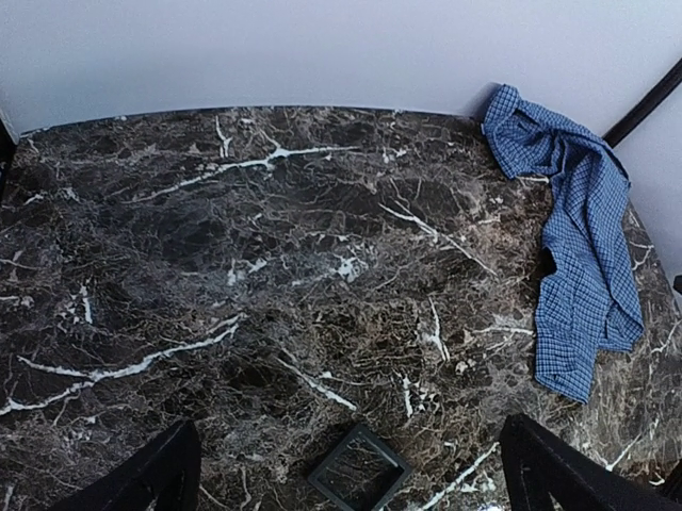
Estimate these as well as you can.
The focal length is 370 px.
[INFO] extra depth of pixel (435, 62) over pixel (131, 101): 67 mm
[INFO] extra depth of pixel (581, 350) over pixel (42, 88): 86 mm
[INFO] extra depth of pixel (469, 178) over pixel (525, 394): 127 mm
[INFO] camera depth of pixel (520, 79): 501 mm
